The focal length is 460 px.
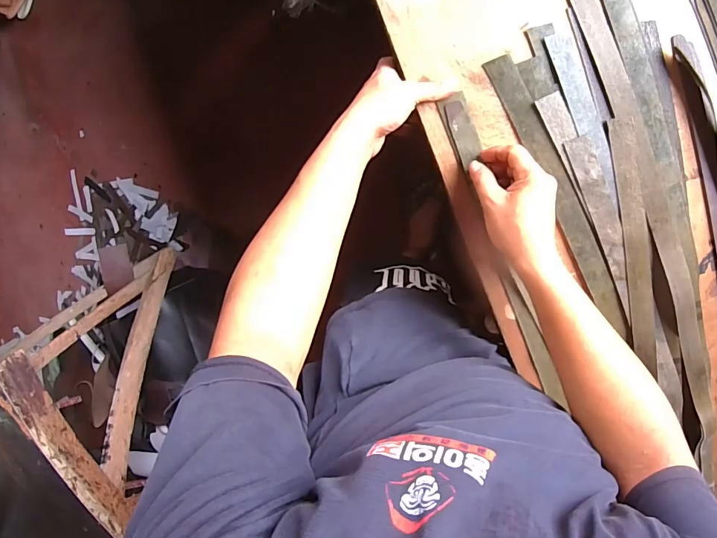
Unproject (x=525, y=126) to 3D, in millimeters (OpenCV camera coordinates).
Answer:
(170, -152, 440)

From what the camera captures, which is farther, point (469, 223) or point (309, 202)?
point (469, 223)

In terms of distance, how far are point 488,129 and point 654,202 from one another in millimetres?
209

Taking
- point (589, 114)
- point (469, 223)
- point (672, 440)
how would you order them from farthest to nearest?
point (469, 223) → point (589, 114) → point (672, 440)

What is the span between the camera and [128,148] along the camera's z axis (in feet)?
4.71

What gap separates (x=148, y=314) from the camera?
1.21 metres

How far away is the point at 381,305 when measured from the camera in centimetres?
57.9

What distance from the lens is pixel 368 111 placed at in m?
0.42

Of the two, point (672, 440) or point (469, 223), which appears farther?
point (469, 223)

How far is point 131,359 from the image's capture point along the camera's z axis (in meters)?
1.07

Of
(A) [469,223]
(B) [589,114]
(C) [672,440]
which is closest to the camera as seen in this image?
(C) [672,440]

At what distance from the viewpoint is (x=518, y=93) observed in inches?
16.91

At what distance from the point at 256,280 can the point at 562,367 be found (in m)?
0.28

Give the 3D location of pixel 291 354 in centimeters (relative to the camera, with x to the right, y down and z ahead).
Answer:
(-5.7, 6.9, 37.0)

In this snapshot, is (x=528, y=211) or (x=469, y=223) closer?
(x=528, y=211)

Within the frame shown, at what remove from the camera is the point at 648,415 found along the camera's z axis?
323mm

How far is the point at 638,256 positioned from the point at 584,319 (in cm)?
15.8

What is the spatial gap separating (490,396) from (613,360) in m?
0.12

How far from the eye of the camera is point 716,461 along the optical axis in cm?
57.7

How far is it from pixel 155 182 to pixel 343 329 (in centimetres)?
119.9

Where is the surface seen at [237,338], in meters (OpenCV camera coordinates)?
(-0.098, 0.054, 0.354)

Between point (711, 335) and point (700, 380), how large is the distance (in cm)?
6.8

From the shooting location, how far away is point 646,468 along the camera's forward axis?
31.4cm
